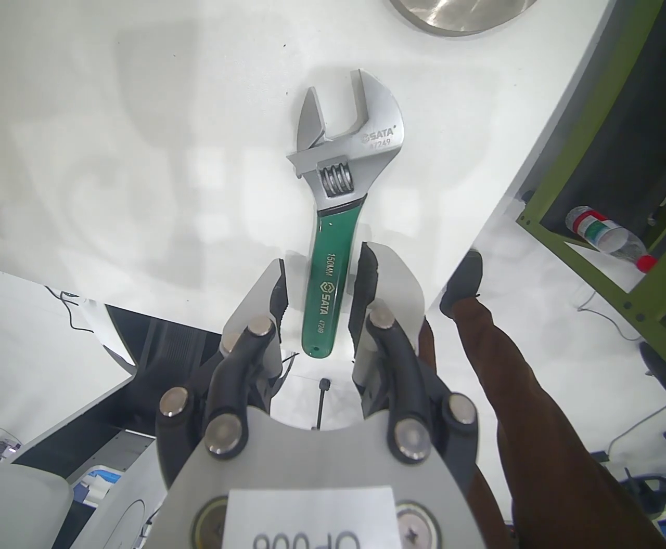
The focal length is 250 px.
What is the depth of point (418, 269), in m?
0.12
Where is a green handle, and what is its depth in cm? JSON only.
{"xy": [336, 229], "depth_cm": 11.1}
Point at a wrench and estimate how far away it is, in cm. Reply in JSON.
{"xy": [341, 166], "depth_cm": 9.6}
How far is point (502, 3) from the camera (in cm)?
6.2
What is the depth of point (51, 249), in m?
0.15
